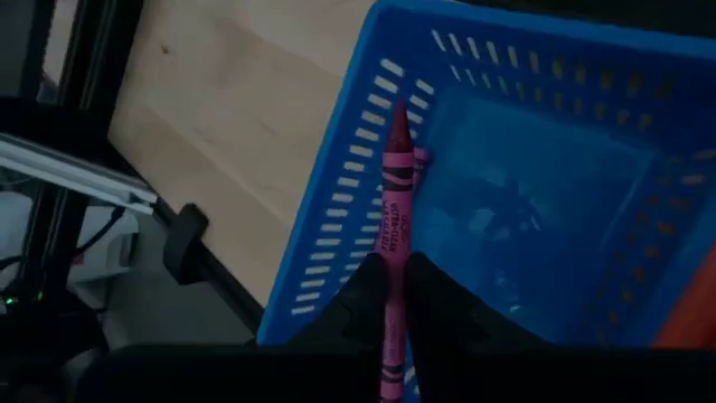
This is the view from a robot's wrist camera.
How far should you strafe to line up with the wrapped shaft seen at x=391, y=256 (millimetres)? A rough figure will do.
Left 3 millimetres
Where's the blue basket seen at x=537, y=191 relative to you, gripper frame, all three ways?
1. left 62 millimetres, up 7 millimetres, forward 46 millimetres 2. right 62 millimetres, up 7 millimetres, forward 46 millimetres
2.
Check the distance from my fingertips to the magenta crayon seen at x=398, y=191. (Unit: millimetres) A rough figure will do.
27 millimetres
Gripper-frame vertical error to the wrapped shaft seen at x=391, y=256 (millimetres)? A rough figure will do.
Up 9 millimetres
